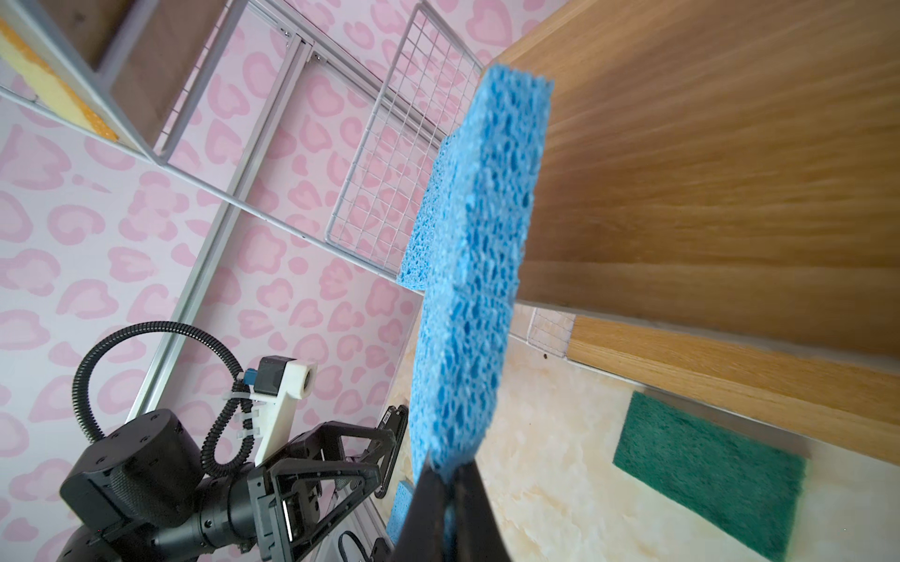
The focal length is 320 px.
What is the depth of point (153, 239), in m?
0.514
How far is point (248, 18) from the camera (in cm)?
54.6
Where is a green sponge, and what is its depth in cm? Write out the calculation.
Position in the image: (729, 476)
Endpoints: (694, 511), (727, 430)
Apparent span = √((727 - 694)² + (511 - 430)²) = 87 px
True span ≈ 6.5 cm
Distance from the camera = focal length × true span / apparent span = 320 × 6.5 / 87 = 23.9 cm
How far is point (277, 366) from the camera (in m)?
0.299
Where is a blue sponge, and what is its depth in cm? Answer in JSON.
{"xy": [473, 254], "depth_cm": 7.8}
